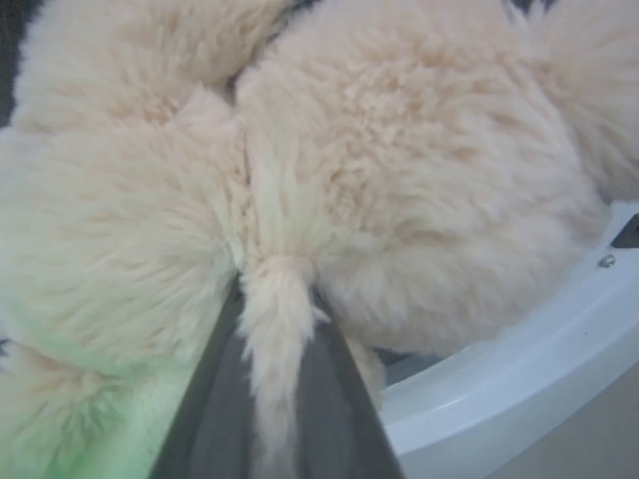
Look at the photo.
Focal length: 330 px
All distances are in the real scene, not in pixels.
(1) distance from the spot at pixel 409,432 to the spot at pixel 584,342?
Solution: around 14.3 cm
(2) How far is the spot at pixel 618,309 from me, looking through this camera?
Solution: around 22.1 cm
(3) camera to the spot at pixel 605,356 distance pls
Solution: around 23.5 cm
(4) closer one? the spot at pixel 409,432 / the spot at pixel 621,305
Solution: the spot at pixel 621,305
(5) Need depth of the spot at pixel 584,342 from the camera.
Solution: around 23.4 cm
(6) what depth is the spot at pixel 518,338 at
Solution: around 23.8 cm
(7) Not the pixel distance, the real one: how far is the spot at pixel 618,309 from the spot at pixel 518,338?
Solution: around 6.2 cm
(8) What's the distance from my viewpoint to the spot at pixel 438,396?
Solution: around 26.3 cm
